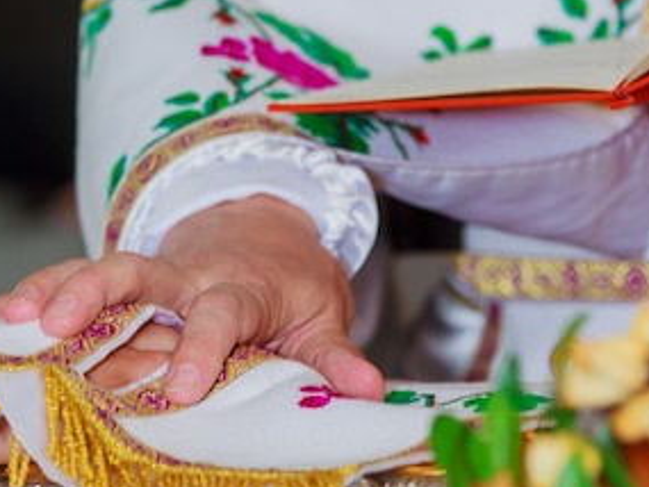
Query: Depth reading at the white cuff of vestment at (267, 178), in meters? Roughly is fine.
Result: The depth is 1.7 meters.
